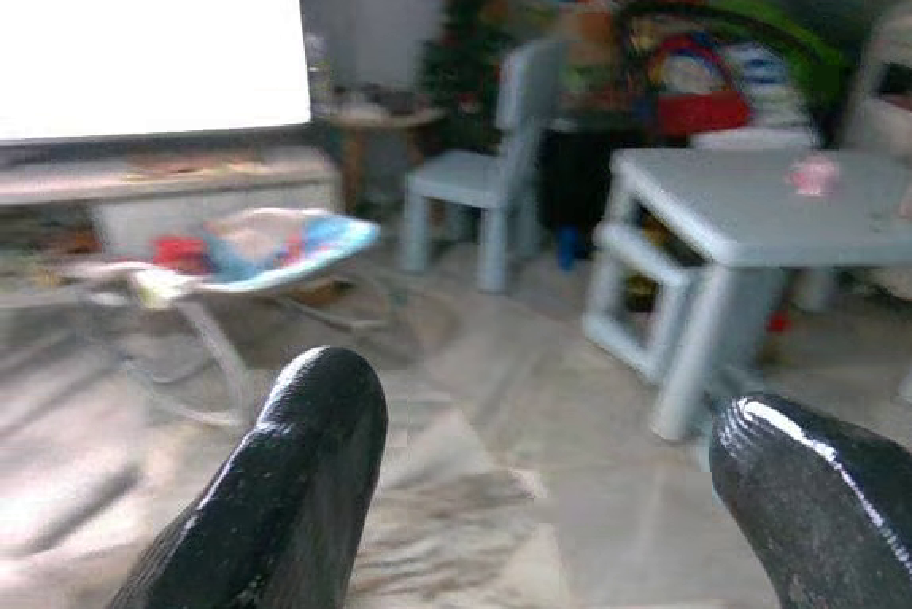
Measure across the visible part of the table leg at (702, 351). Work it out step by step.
Real size ≈ 7.5 cm
Edges: (679, 343), (716, 357)
Apparent size = √((716 − 679)² + (357 − 343)²) = 40 px
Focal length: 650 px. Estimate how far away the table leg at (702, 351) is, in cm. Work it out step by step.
Depth = focal length × real size ÷ apparent size = 650 × 7.5 ÷ 40 = 121.9 cm
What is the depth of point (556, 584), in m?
1.050
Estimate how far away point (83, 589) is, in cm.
97.1
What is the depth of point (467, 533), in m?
1.113
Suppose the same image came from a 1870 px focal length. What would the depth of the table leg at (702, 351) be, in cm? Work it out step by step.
Depth = focal length × real size ÷ apparent size = 1870 × 7.5 ÷ 40 = 350.6 cm
